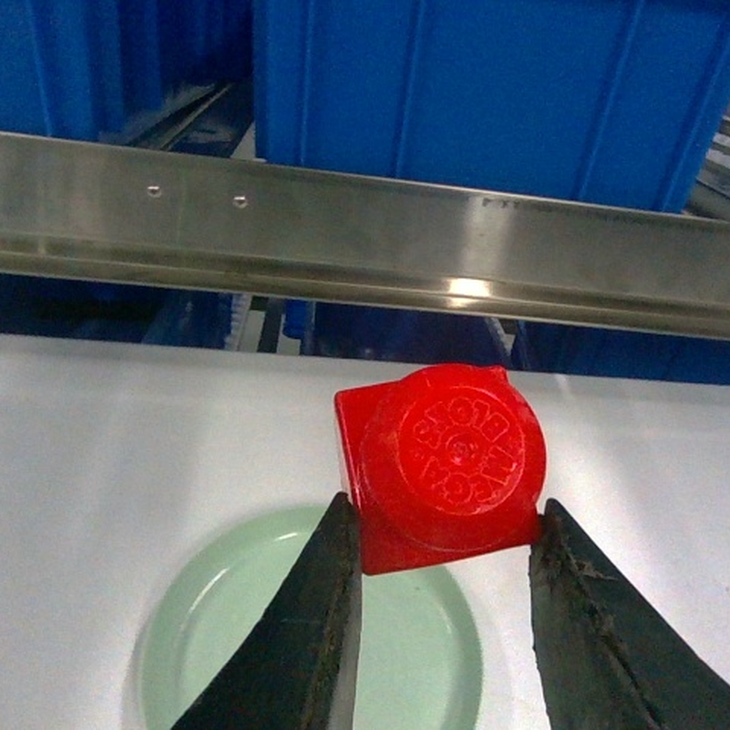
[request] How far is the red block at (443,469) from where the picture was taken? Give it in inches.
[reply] 3.6 inches
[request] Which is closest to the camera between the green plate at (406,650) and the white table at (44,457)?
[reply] the green plate
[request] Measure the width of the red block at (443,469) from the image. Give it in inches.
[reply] 1.3 inches
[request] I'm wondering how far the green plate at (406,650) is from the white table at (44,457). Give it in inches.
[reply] 11.1 inches
